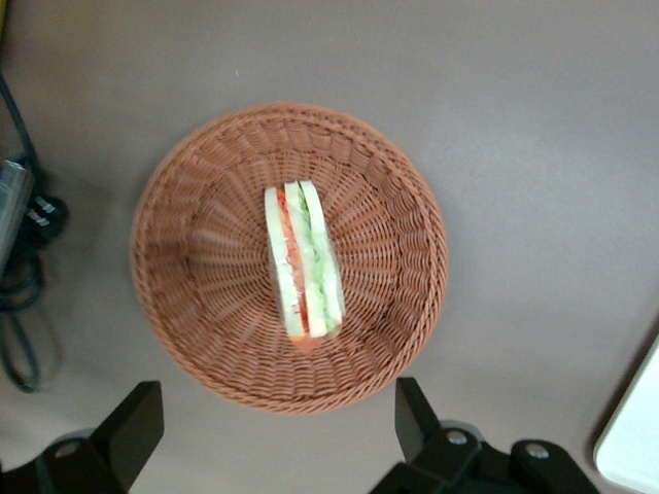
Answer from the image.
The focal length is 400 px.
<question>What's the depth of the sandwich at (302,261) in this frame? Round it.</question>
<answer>around 32 cm</answer>
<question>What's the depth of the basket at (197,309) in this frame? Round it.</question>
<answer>around 42 cm</answer>
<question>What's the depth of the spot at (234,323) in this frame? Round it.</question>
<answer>around 42 cm</answer>
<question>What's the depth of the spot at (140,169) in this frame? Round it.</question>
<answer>around 41 cm</answer>
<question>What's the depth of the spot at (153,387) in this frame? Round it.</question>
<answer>around 14 cm</answer>
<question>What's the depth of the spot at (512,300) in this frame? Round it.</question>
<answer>around 42 cm</answer>
